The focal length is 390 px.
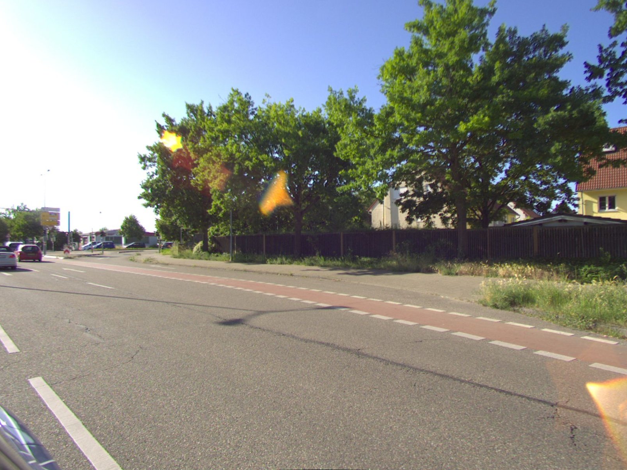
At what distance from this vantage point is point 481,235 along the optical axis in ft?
63.8

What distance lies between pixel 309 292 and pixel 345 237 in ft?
44.0

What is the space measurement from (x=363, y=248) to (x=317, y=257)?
10.0 feet

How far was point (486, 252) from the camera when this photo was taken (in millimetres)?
19238

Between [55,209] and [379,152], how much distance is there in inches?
1987

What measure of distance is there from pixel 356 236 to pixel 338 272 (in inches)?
243

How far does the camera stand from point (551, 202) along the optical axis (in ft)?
69.4

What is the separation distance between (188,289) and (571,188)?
2067 cm

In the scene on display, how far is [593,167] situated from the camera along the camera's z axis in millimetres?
14919

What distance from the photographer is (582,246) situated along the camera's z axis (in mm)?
15767

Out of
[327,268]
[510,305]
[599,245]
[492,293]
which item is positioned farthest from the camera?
[327,268]

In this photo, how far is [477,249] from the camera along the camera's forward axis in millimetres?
19522

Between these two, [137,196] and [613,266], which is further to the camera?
[137,196]

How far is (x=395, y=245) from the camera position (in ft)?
74.8

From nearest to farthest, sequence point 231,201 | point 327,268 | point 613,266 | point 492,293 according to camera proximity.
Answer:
1. point 492,293
2. point 613,266
3. point 327,268
4. point 231,201

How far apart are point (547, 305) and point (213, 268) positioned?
65.7 ft

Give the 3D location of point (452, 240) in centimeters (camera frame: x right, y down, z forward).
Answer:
(731, 29, 2044)

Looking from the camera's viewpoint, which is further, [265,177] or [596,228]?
[265,177]

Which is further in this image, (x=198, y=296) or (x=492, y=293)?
(x=198, y=296)

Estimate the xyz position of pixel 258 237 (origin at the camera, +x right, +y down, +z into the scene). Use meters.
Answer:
(-4.49, 0.23, 31.80)

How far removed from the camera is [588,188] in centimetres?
2918

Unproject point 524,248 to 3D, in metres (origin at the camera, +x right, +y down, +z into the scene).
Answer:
(9.49, 0.60, 17.27)

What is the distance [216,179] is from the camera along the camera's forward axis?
27511 mm
